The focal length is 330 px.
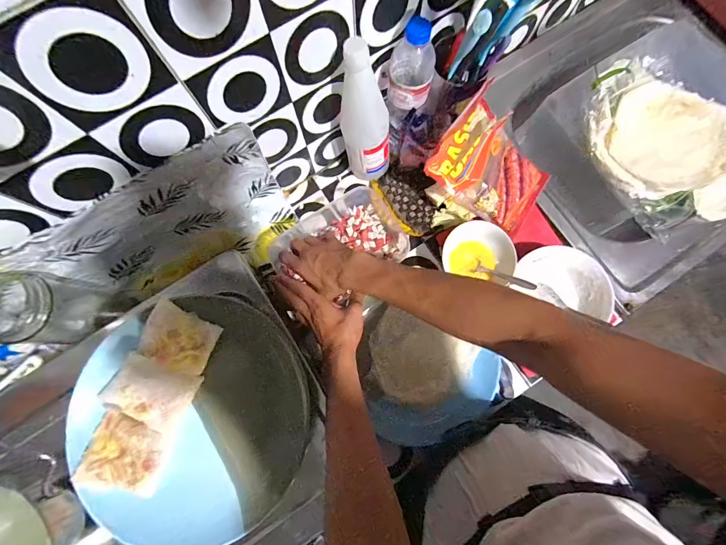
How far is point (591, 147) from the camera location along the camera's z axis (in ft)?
1.80

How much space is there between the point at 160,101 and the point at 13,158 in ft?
0.43

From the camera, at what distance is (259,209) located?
0.57 metres

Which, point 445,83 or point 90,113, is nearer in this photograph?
point 90,113

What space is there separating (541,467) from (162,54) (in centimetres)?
58.1

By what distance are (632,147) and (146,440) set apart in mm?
795

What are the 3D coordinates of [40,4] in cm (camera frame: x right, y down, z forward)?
(-21.7, -18.0, 22.0)

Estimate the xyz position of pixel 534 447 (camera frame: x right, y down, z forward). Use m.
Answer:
(0.216, 0.220, 0.413)

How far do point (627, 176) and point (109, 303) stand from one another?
2.827 ft

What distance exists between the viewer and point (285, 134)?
0.46 meters

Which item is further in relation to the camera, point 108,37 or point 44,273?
point 44,273

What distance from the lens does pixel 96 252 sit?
44.0 centimetres

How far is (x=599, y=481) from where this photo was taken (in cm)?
37.6

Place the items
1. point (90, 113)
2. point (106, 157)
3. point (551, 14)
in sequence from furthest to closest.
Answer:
1. point (551, 14)
2. point (106, 157)
3. point (90, 113)

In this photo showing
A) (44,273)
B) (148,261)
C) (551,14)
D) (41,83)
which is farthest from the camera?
(551,14)

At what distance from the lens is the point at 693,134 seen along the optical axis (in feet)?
1.72

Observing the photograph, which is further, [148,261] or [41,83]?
[148,261]

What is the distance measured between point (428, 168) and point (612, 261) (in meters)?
0.37

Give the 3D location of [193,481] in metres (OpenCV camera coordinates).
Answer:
(-0.189, 0.233, 0.365)

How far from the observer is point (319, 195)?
59.3cm

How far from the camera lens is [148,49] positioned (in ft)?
0.91

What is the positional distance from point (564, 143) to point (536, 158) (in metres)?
0.07

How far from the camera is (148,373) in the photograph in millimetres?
376
